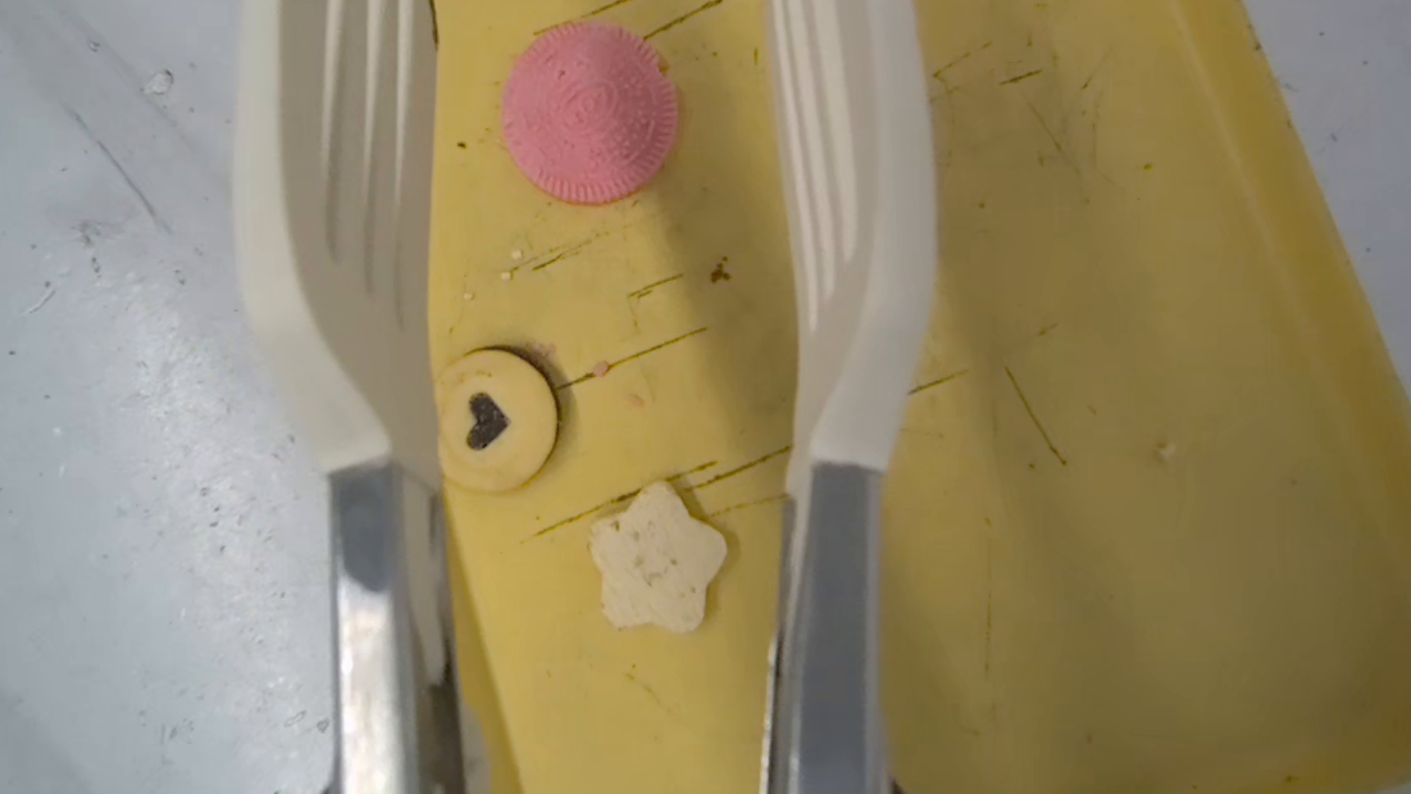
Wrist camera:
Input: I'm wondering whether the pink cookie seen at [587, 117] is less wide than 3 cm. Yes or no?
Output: No
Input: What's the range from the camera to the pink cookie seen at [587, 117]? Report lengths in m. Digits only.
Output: 0.209
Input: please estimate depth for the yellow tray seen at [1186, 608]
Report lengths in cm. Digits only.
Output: 19.6
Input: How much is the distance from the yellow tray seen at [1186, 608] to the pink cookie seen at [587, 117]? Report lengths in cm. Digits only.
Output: 17.4
